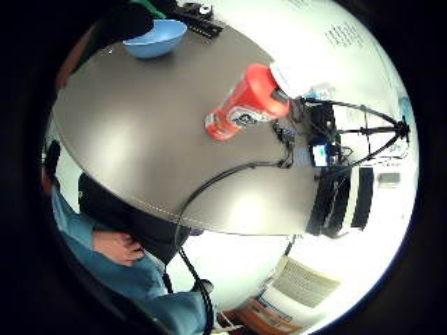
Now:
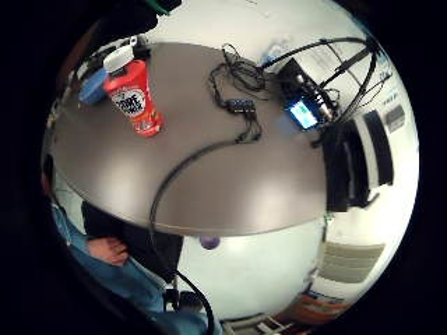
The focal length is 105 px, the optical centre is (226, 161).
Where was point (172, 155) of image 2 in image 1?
[236, 164]
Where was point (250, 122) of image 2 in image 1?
[288, 152]
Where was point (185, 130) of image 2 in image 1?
[248, 144]
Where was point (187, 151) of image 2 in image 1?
[248, 164]
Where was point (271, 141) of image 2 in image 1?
[295, 170]
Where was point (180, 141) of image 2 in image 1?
[244, 153]
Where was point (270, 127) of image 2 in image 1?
[297, 159]
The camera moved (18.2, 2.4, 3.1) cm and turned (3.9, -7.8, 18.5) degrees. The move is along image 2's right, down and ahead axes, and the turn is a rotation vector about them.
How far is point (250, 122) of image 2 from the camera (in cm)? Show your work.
Match in image 1: (288, 152)
Lens distortion: too large to triangulate
Depth ≈ 28.6 cm
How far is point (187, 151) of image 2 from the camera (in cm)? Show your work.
Match in image 1: (248, 164)
Lens distortion: small
Corrected for the turn = (248, 164) rotated by (-3.9, 7.8, -18.5) degrees = (264, 162)
Disparity in x = 264 - 187 = 77 px
Pixels from centre = 264 - 226 = 38 px
Depth = (focal length × move right - pixels from centre × move ahead) / disparity = (105 × 18.2 - 38 × 3.1) / 77 = (1911 - 117.8) / 77 = 1793.2 / 77 = 23.3 cm
